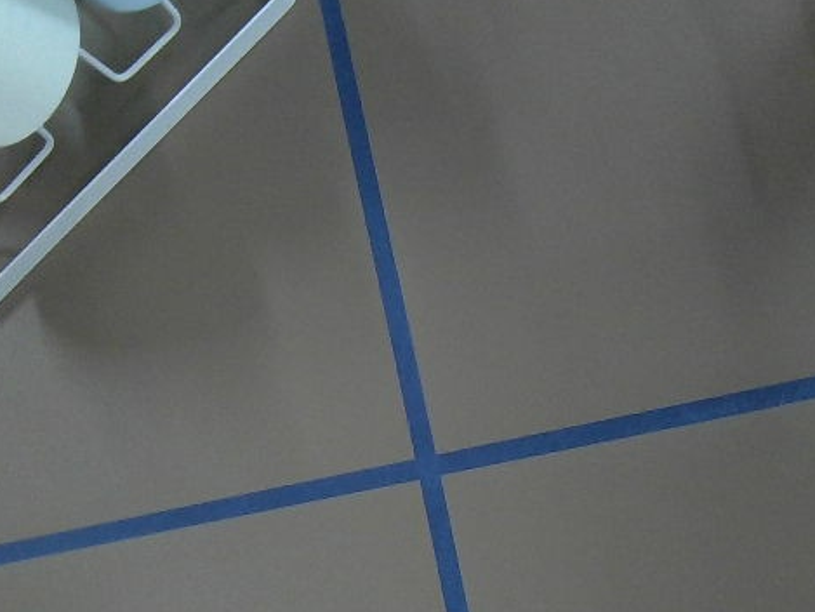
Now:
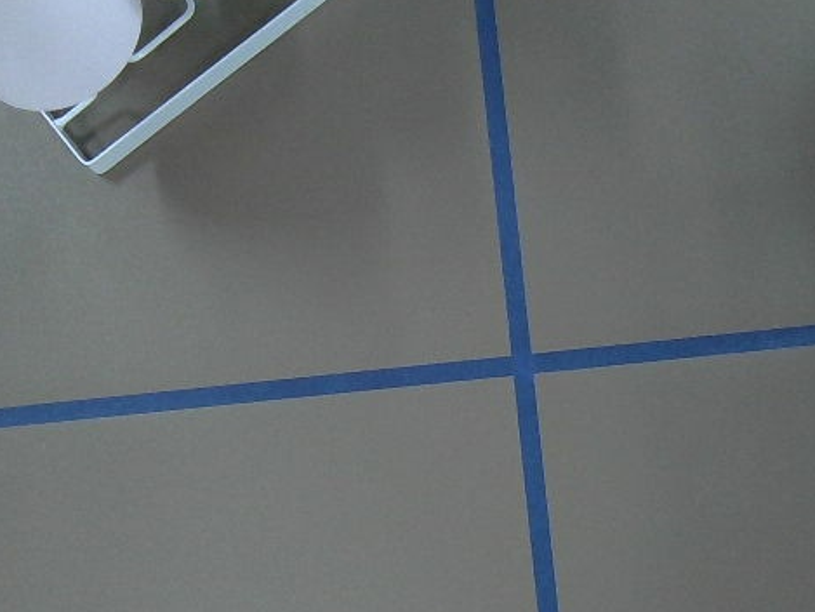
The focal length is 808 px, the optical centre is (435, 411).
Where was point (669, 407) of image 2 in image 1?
[589, 498]
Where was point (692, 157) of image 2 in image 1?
[585, 225]
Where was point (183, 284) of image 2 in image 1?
[73, 419]
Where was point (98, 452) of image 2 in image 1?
[5, 602]
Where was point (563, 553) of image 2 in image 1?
out of view
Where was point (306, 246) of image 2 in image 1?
[193, 365]
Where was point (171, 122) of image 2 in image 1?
[47, 254]
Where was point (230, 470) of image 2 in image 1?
[137, 609]
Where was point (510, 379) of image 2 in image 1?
[416, 484]
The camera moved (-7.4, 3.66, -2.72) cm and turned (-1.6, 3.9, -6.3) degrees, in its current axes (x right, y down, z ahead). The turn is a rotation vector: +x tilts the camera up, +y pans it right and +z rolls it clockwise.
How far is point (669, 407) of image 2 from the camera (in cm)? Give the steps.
Match in image 1: (589, 498)
Lens distortion: small
With the camera's turn undone = (589, 498) rotated by (1.6, -3.9, 6.3) degrees = (523, 488)
Shift in x = 523 − 669 = -146 px
Pixels from centre = 523 − 435 = 88 px
Depth = (focal length × move right − pixels from centre × move ahead) / shift = (808 × (-7.4) − 88 × (-2.72)) / (-146) = (-5979.2 − (-239.36)) / (-146) = -5739.84 / (-146) = 39.3 cm
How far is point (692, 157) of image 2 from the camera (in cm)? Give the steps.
Match in image 1: (585, 225)
Lens distortion: small
With the camera's turn undone = (585, 225) rotated by (1.6, -3.9, 6.3) degrees = (550, 218)
Shift in x = 550 − 692 = -142 px
Pixels from centre = 550 − 435 = 115 px
Depth = (focal length × move right − pixels from centre × move ahead) / shift = (808 × (-7.4) − 115 × (-2.72)) / (-142) = (-5979.2 − (-312.8)) / (-142) = -5666.4 / (-142) = 39.9 cm
